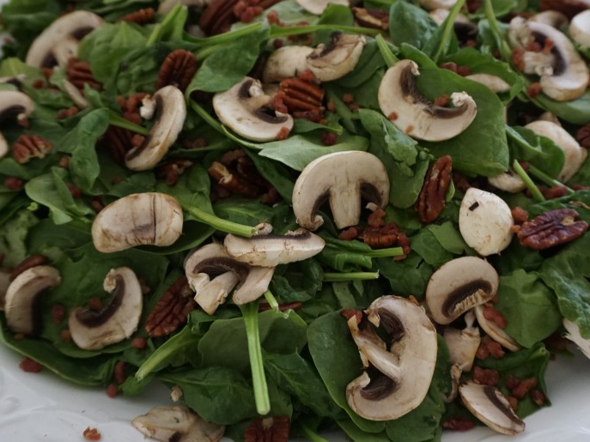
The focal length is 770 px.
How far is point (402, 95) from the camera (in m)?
0.33
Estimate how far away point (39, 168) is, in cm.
33.6
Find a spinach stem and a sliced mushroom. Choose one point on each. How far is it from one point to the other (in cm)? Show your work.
Spinach stem: pixel (255, 357), depth ≈ 28.5 cm
Sliced mushroom: pixel (392, 359), depth ≈ 29.1 cm
Offset in the image plane ≈ 5.1 cm
Depth offset = 29.1 − 28.5 = 0.6 cm
Distance = √(offset in the image plane² + depth offset²) = √(5.1² + 0.6²) = 5.1 cm
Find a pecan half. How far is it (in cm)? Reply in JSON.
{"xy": [551, 229], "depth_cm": 31.4}
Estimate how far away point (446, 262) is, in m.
0.31
